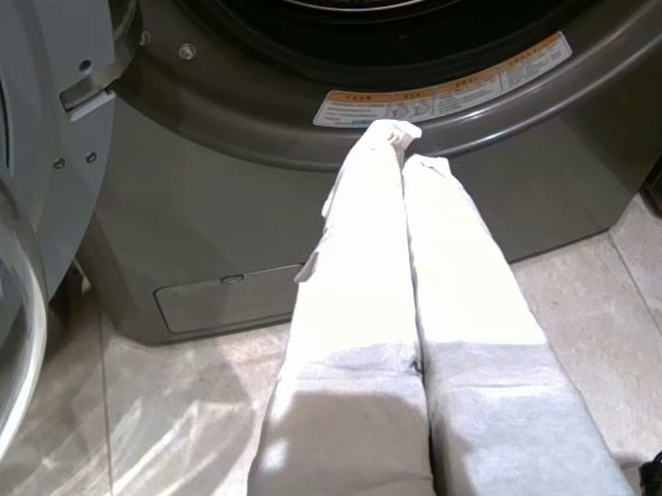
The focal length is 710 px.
i need the depth for pixel x=129, y=493
0.794 metres.
How much more remote from the camera is pixel x=217, y=120 than pixel x=8, y=3?
0.232 metres.
Range to pixel x=548, y=156?
0.734 metres.
distance camera pixel x=227, y=111
0.568 metres.
Depth reading at pixel x=651, y=80?
0.677 metres.
